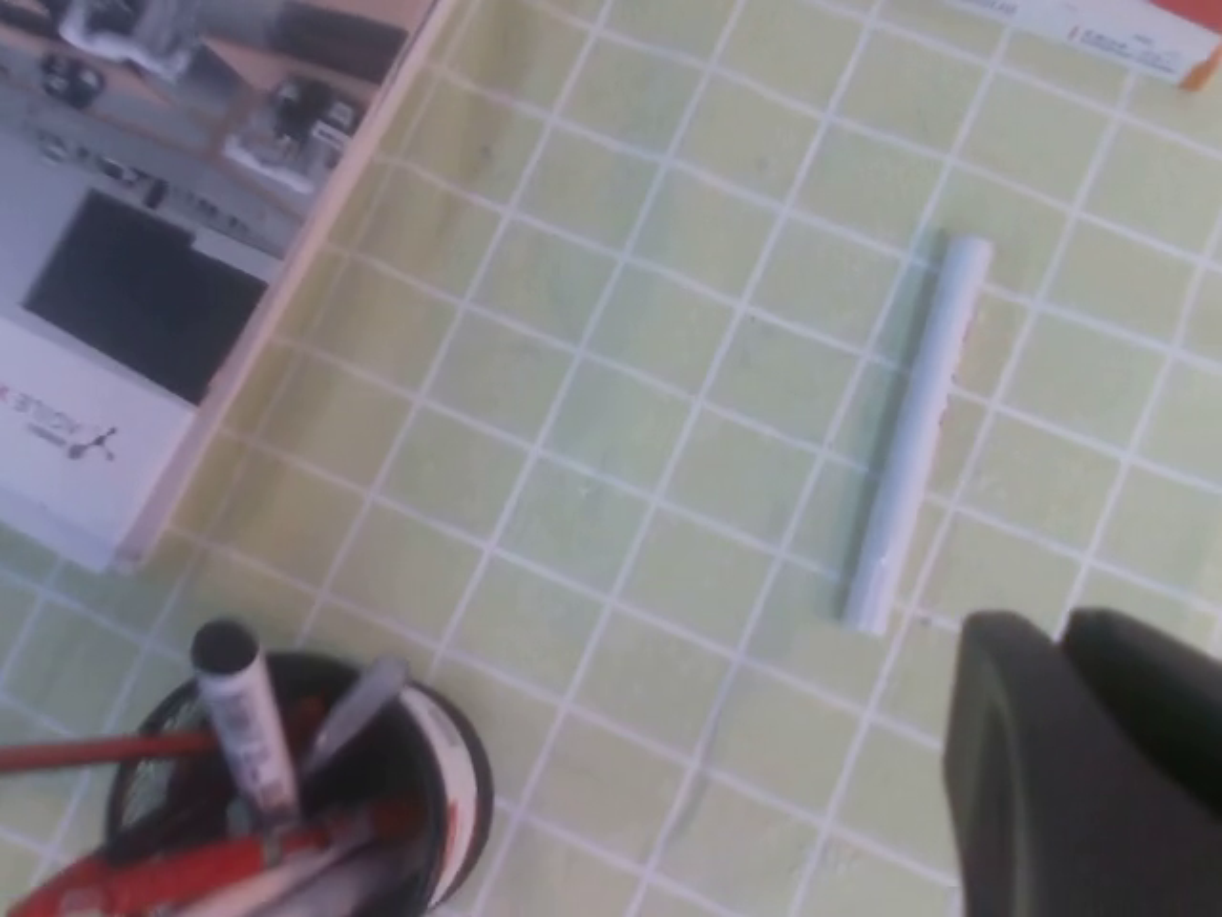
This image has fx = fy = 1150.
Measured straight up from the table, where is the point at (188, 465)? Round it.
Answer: 0.02m
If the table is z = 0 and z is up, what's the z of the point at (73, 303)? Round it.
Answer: 0.03m
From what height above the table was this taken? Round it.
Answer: 0.41m
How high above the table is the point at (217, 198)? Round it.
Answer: 0.03m
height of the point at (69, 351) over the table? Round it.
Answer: 0.03m
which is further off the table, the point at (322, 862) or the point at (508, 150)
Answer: the point at (322, 862)
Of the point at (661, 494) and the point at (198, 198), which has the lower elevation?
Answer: the point at (661, 494)
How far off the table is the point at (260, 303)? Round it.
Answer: 0.03m
